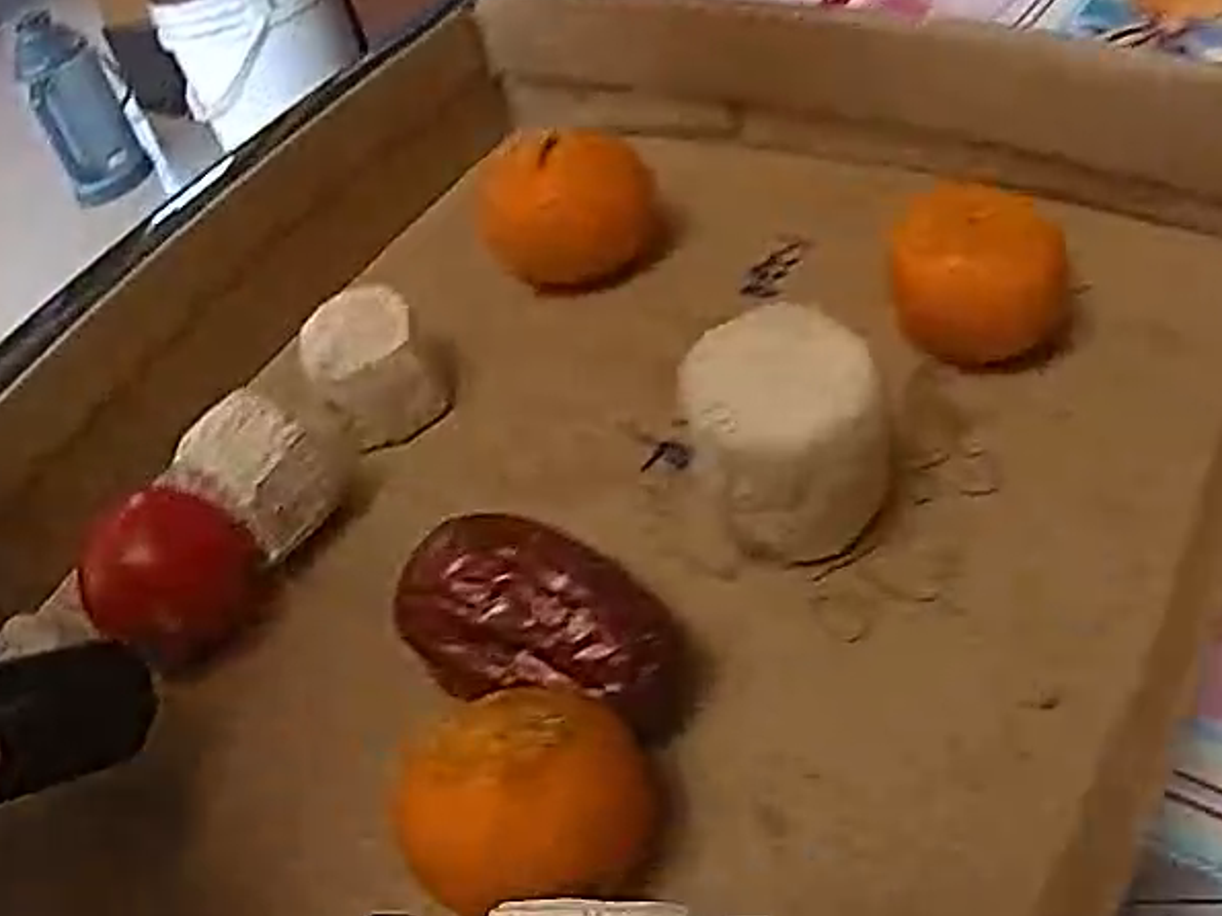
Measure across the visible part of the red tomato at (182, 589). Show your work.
Real span: about 3.2 cm
Opposite edges: (105, 512), (235, 641)
Span in pixels = sqrt((235 - 105)^2 + (641 - 512)^2) = 183 px
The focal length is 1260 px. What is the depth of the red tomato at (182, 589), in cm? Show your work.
Depth = focal length * real span / span in pixels = 1260 * 3.2 / 183 = 22.0 cm
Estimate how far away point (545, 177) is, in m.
0.240
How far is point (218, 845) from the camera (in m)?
0.190
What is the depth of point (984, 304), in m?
0.199
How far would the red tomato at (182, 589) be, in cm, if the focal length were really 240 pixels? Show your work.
Depth = focal length * real span / span in pixels = 240 * 3.2 / 183 = 4.2 cm
